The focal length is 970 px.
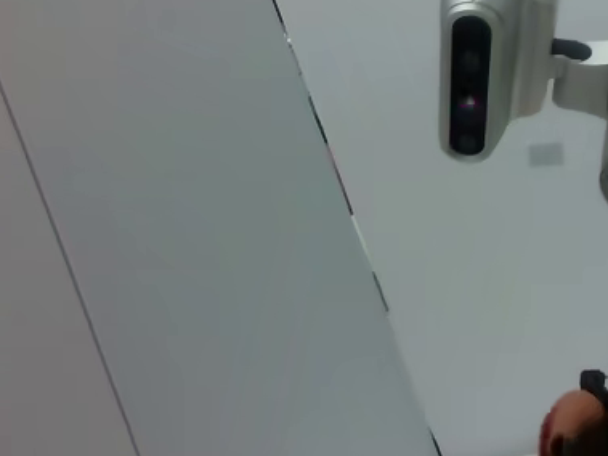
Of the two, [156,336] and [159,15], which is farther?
[159,15]

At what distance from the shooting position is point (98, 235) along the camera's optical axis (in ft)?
2.190

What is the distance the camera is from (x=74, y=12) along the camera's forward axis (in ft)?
2.337

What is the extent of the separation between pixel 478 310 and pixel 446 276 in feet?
0.145

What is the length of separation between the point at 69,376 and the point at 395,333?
1.455 ft

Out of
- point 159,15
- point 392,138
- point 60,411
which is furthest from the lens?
point 392,138

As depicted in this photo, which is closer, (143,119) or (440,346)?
(143,119)

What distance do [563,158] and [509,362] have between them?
205 millimetres

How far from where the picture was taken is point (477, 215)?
921 millimetres

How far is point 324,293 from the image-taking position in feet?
2.952

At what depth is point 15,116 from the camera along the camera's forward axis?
0.632 metres

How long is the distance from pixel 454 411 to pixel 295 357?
0.732ft

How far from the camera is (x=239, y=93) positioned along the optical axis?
87.0 centimetres

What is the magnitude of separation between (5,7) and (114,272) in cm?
19.1

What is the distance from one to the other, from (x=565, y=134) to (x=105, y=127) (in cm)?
41.1

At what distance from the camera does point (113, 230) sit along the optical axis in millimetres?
681

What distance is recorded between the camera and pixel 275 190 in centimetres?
87.5

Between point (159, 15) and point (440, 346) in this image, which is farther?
point (440, 346)

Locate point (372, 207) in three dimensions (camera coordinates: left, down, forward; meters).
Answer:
(-0.068, -0.020, 0.966)

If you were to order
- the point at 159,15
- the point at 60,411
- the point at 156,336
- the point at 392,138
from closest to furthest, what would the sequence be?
1. the point at 60,411
2. the point at 156,336
3. the point at 159,15
4. the point at 392,138

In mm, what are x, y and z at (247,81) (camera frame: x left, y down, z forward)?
(51, -134, 889)

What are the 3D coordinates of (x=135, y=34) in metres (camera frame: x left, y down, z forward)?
(0.132, -0.152, 0.765)

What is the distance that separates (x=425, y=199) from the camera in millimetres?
940
